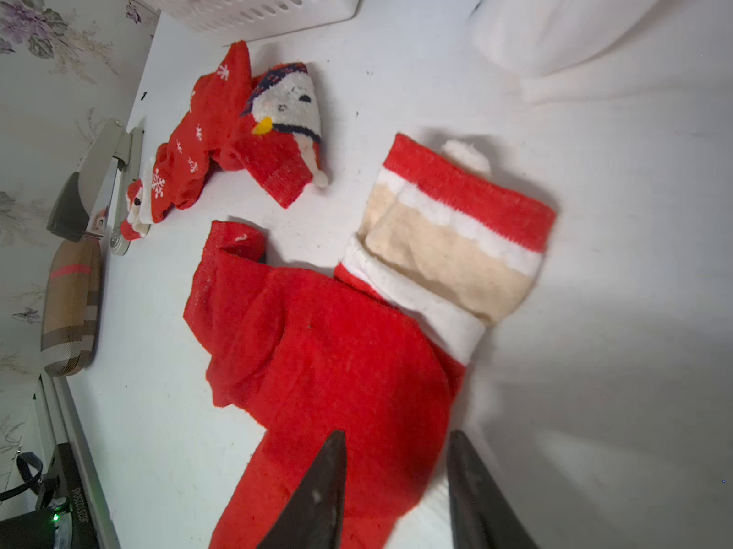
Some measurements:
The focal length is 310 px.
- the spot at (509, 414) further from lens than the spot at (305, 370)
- No.
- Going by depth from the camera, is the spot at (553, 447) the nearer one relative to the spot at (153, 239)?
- Yes.
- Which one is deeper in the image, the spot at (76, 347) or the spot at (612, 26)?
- The spot at (76, 347).
